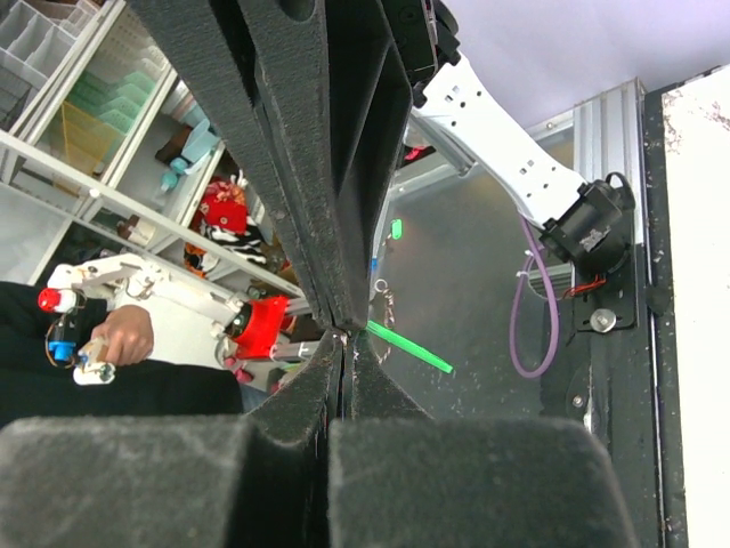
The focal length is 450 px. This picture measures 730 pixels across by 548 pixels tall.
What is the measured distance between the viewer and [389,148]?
0.449ft

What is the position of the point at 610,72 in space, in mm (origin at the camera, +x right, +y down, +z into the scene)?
(359, -302, 655)

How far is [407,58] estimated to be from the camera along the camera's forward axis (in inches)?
5.36

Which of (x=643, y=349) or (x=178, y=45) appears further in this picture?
(x=643, y=349)

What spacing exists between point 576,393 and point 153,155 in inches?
92.21

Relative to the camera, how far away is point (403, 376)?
743 millimetres

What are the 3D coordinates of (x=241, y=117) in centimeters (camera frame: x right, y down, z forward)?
(-2.8, -3.6, 10.0)

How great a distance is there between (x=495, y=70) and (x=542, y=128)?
132mm

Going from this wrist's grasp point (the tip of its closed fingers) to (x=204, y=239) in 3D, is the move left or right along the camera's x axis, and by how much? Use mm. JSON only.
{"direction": "left", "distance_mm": 705}

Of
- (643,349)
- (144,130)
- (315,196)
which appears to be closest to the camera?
(315,196)

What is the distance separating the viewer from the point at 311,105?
0.10m

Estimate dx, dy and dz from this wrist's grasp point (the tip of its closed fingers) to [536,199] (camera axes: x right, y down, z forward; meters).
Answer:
(0.185, -0.101, 0.324)

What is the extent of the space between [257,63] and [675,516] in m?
0.52

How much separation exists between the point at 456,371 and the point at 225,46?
2.055 feet

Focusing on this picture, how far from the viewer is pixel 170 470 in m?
0.03

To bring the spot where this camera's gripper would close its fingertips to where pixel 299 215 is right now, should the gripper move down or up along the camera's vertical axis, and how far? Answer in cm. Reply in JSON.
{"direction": "up", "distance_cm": 3.4}

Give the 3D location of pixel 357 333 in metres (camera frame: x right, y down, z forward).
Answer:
(-0.003, 0.016, 0.129)

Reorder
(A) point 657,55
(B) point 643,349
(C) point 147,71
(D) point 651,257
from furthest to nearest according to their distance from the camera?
(C) point 147,71 → (A) point 657,55 → (D) point 651,257 → (B) point 643,349

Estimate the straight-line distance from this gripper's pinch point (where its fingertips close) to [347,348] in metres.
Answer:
0.03

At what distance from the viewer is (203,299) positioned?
998mm

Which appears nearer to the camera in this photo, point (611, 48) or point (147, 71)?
point (611, 48)

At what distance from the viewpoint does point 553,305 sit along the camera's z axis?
0.58 meters

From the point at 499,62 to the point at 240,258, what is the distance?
5.165 feet

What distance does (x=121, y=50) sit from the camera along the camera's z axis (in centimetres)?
203.3

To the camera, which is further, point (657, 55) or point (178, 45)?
point (657, 55)

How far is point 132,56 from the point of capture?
206.4 centimetres

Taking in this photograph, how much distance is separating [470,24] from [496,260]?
349mm
